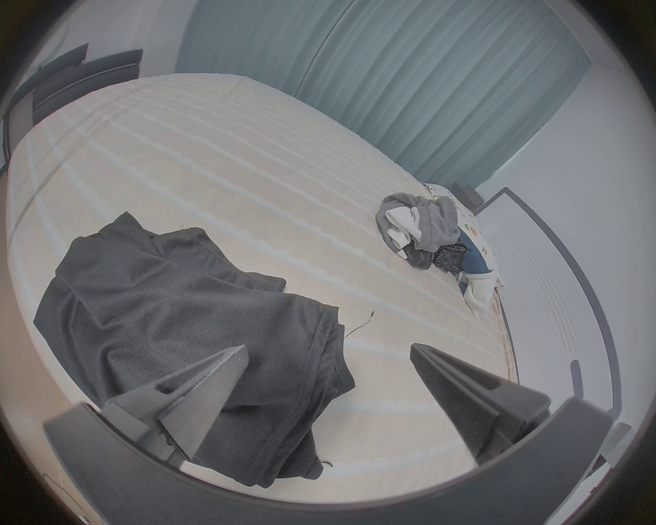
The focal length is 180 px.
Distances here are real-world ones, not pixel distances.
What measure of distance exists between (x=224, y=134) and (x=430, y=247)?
52.6 cm

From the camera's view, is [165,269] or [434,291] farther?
[434,291]

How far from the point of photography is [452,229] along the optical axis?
38.4 cm

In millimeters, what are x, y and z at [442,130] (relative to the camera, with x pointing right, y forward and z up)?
(887, 1011, 1014)

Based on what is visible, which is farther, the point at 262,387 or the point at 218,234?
the point at 218,234

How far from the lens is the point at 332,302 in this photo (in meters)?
0.233

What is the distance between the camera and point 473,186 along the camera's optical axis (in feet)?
4.044

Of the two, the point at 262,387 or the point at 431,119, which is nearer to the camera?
the point at 262,387

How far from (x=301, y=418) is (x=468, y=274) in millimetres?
575

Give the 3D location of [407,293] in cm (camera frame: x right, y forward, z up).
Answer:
(15.7, 32.7, -6.0)

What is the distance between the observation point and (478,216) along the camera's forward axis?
1026 mm

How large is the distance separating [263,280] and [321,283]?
8.1 centimetres

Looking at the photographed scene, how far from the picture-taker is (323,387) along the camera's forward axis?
0.153 metres

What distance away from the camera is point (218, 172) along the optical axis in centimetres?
25.1

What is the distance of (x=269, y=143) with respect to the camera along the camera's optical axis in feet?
1.235

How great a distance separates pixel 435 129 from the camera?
1.027 meters

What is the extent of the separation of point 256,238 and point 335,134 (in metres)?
0.755

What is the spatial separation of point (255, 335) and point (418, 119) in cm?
162.3

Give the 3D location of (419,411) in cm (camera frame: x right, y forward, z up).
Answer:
(13.7, 19.8, -22.3)

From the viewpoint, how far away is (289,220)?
0.273m

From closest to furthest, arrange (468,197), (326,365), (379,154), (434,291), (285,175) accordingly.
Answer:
(326,365), (285,175), (434,291), (379,154), (468,197)

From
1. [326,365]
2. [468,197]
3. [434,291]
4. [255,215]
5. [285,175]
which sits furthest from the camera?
[468,197]

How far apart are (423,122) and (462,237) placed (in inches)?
45.97
